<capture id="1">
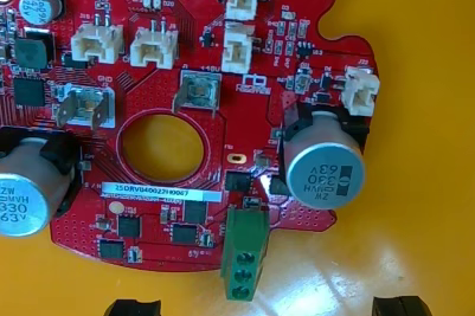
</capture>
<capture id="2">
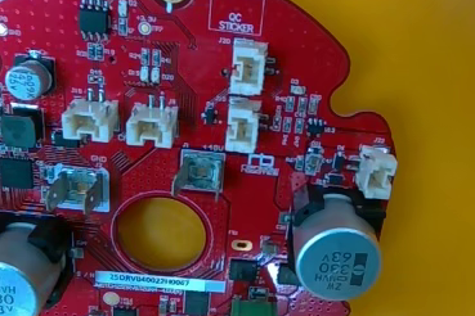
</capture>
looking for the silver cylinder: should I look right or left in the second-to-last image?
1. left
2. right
2
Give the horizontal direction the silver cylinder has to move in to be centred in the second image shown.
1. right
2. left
2
